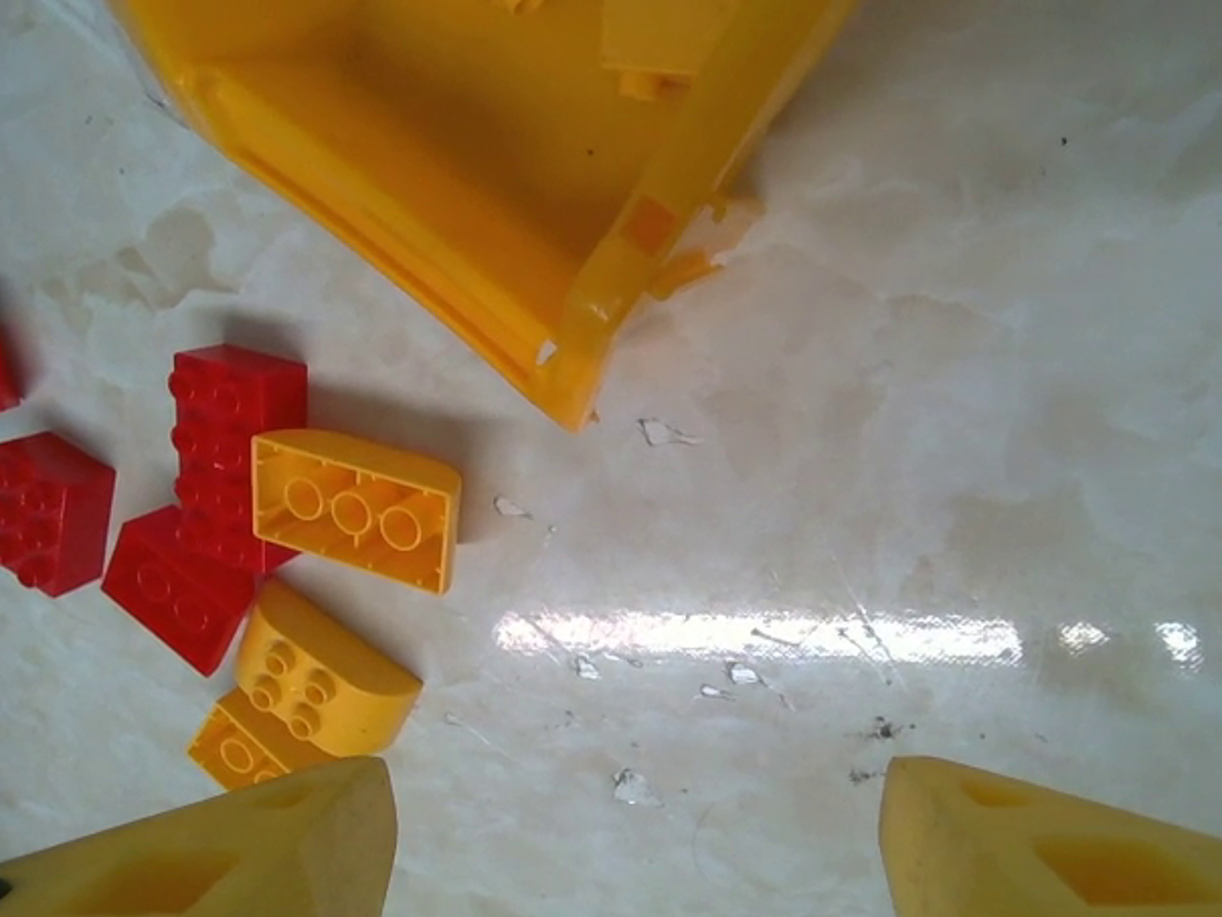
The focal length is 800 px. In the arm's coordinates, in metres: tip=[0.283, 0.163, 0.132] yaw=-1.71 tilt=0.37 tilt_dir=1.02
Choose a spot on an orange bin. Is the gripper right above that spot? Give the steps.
Orange bin: at (468, 140)
Spot straight below the gripper: (794, 495)
Offset right in the picture ≈ -0.084 m
Offset up in the picture ≈ 0.086 m
Picture right, in the arm's axes = (cos(yaw), sin(yaw)) = (cos(-1.71), sin(-1.71)) = (-0.139, -0.990)
Picture up, in the arm's axes = (-sin(yaw), cos(yaw)) = (0.990, -0.139)
Move = offset right × picture right + offset up × picture up = -0.084 × (-0.139, -0.990) + 0.086 × (0.990, -0.139) = (0.097, 0.071) m
New position = tip + move = (0.283, 0.163) + (0.097, 0.071) = (0.380, 0.234) m
Distance to move = √(0.097² + 0.071²) = 0.120 m
Lined up (within 0.02 m)? 0.120 ≥ 0.02, so no
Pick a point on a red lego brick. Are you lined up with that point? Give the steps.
Red lego brick: at (51, 494)
Spot straight below the gripper: (794, 495)
Offset right in the picture ≈ -0.240 m
Offset up in the picture ≈ -0.016 m
Picture right, in the arm's axes = (cos(yaw), sin(yaw)) = (cos(-1.71), sin(-1.71)) = (-0.139, -0.990)
Picture up, in the arm's axes = (-sin(yaw), cos(yaw)) = (0.990, -0.139)
Move = offset right × picture right + offset up × picture up = -0.240 × (-0.139, -0.990) + (-0.016) × (0.990, -0.139) = (0.018, 0.240) m
New position = tip + move = (0.283, 0.163) + (0.018, 0.240) = (0.301, 0.403) m
Distance to move = √(0.018² + 0.240²) = 0.241 m
Lined up (within 0.02 m)? 0.241 ≥ 0.02, so no
